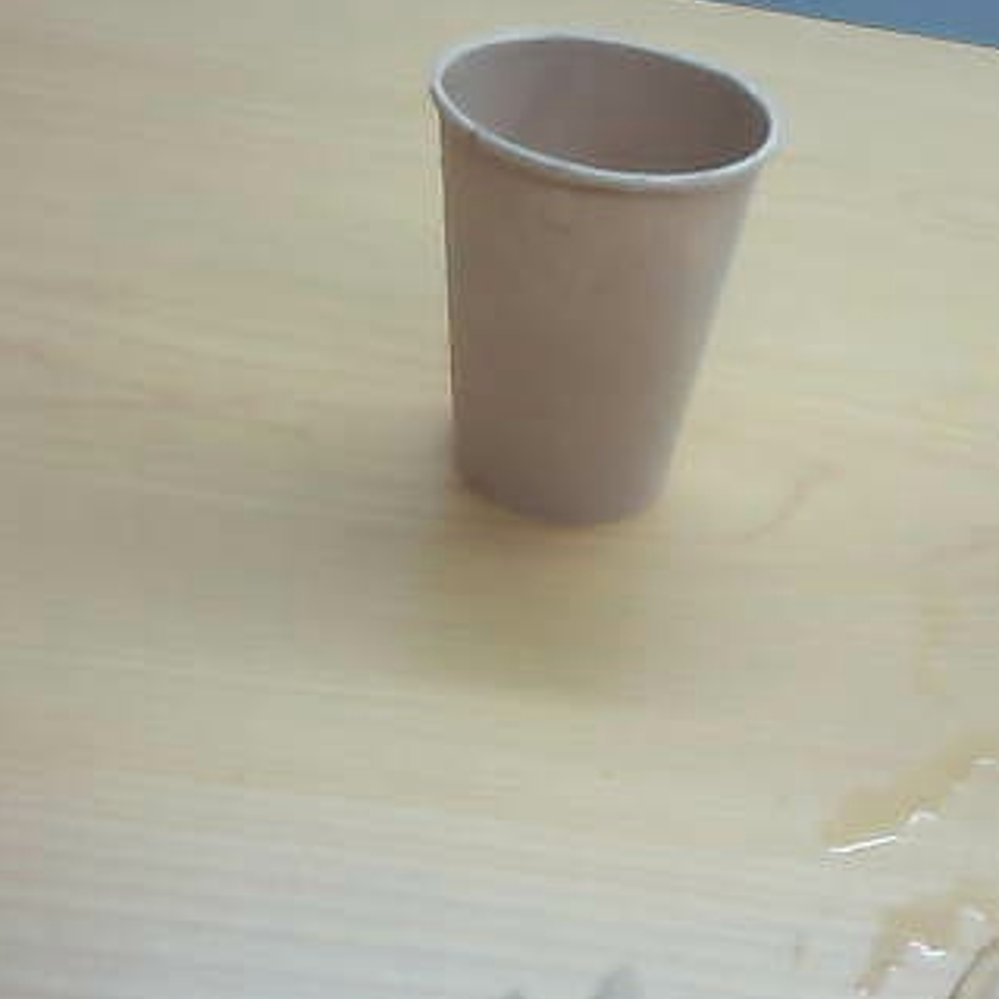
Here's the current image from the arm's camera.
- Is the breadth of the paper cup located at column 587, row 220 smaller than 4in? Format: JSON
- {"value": true}
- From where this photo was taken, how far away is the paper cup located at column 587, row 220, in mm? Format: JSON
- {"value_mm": 279}
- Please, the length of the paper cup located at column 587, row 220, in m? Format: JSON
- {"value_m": 0.111}
